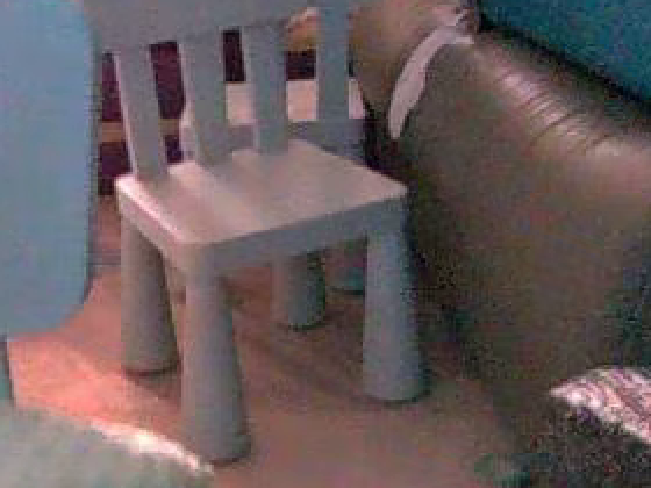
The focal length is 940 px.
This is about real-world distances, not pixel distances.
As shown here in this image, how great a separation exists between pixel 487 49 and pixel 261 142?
0.36m

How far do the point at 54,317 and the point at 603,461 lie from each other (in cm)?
45.7

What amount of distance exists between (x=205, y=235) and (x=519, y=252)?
36.9 cm

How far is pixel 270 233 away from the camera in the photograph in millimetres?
1132

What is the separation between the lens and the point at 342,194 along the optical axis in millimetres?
1224

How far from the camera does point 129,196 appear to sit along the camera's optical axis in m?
1.27

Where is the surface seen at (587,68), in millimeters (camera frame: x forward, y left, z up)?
(979, -243, 164)

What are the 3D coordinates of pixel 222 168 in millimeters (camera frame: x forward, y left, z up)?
(1339, 147, 105)

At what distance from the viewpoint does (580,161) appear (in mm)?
844

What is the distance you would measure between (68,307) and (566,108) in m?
0.56

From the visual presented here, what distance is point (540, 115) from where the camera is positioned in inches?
37.70

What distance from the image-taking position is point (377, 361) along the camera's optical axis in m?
1.30

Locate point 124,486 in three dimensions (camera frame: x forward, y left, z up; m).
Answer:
(0.407, 0.089, -0.108)

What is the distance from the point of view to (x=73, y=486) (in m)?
0.39

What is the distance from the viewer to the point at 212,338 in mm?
1160

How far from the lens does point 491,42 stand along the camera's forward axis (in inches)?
47.40
